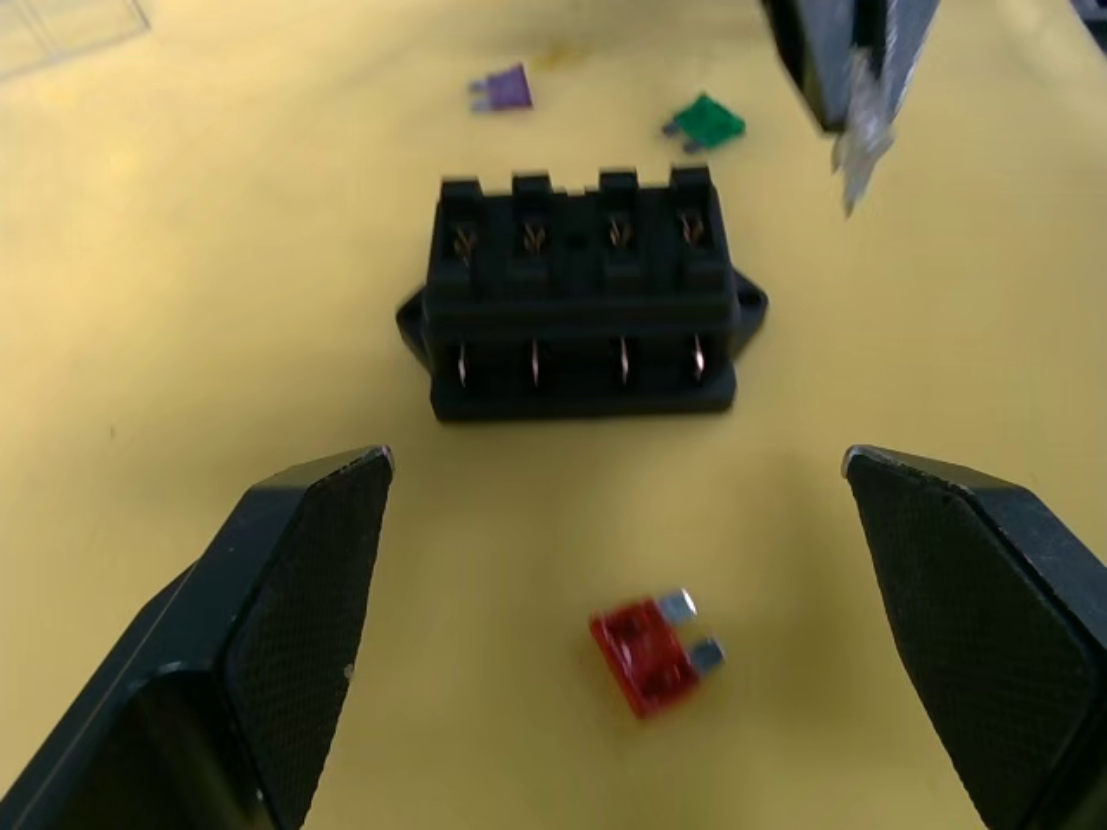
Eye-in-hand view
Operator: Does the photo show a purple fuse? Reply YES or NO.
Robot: YES
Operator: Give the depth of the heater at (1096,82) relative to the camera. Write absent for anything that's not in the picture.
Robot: absent
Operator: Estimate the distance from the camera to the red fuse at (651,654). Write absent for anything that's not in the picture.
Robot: 11.1 cm
